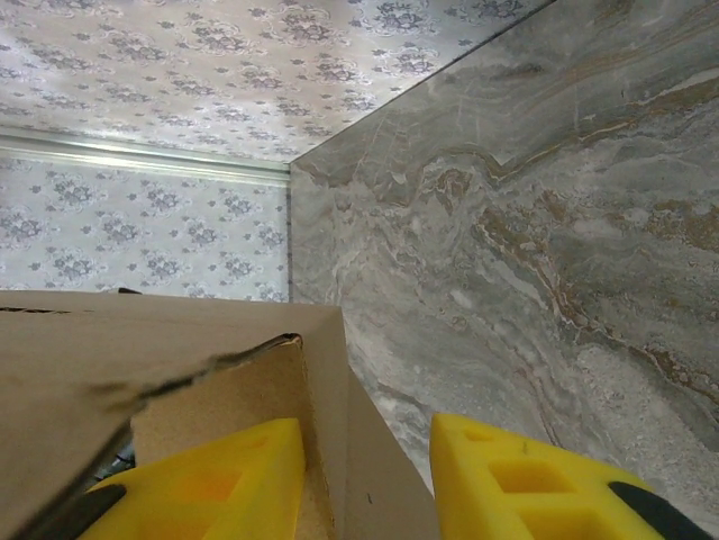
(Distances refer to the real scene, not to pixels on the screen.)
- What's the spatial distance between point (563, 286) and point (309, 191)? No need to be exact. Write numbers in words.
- fifty centimetres
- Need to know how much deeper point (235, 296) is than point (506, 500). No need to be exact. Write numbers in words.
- seventy-five centimetres
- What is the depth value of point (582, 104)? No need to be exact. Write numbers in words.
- thirty-five centimetres
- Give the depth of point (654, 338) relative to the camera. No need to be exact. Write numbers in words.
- thirty-one centimetres
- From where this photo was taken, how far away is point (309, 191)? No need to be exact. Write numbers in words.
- seventy-seven centimetres
